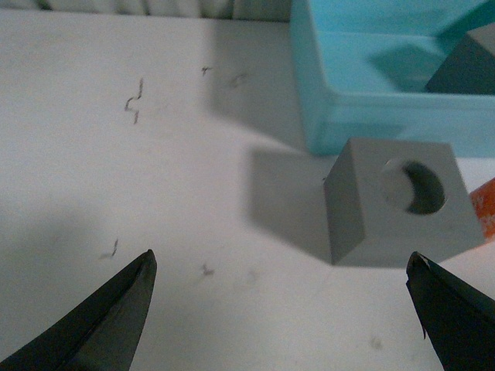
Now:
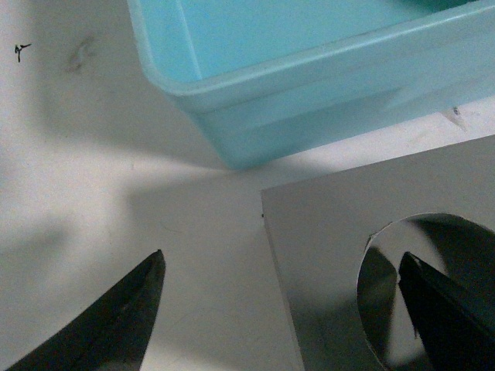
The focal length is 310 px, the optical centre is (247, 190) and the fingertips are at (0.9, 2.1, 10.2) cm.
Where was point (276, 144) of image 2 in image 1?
[343, 140]
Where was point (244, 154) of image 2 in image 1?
[327, 141]
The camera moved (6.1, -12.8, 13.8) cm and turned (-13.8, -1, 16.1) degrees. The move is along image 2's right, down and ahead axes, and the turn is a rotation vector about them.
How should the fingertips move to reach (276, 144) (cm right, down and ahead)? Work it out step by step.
Same point in image 1: (343, 140)
Lens distortion: small
Without the rotation = (343, 140) rotated by (13.8, 1, -16.1) degrees = (327, 30)
Shift in y = 30 − 144 = -114 px
Pixels from centre = 30 − 190 = -160 px
Depth = (focal length × move down − pixels from centre × move ahead) / shift = (310 × (-12.8) − (-160) × 13.8) / (-114) = (-3968 − (-2208)) / (-114) = -1760 / (-114) = 15.4 cm
Right of the camera = (x − centre x) × depth / focal length = (276 − 247) × 15.4 / 310 = 1.4 cm
Down from the camera = (y − centre y) × depth / focal length = (144 − 190) × 15.4 / 310 = -2.3 cm
From the fingertips = (right, down, depth) − fingertips = (1.4, -2.3, 15.4) − (0.9, 2.1, 10.2) = (0.5, -4.4, 5.2) cm
Would the fingertips close on that exact spot? no
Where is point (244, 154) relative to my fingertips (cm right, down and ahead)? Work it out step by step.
Same point in image 1: (327, 141)
Lens distortion: small
Without the rotation = (327, 141) rotated by (13.8, 1, -16.1) degrees = (310, 37)
Shift in y = 37 − 154 = -117 px
Pixels from centre = 37 − 190 = -153 px
Depth = (focal length × move down − pixels from centre × move ahead) / shift = (310 × (-12.8) − (-153) × 13.8) / (-117) = (-3968 − (-2111.4)) / (-117) = -1856.6 / (-117) = 15.9 cm
Right of the camera = (x − centre x) × depth / focal length = (244 − 247) × 15.9 / 310 = -0.2 cm
Down from the camera = (y − centre y) × depth / focal length = (154 − 190) × 15.9 / 310 = -1.8 cm
From the fingertips = (right, down, depth) − fingertips = (-0.2, -1.8, 15.9) − (0.9, 2.1, 10.2) = (-1.1, -3.9, 5.7) cm
Would the fingertips close on that exact spot? no
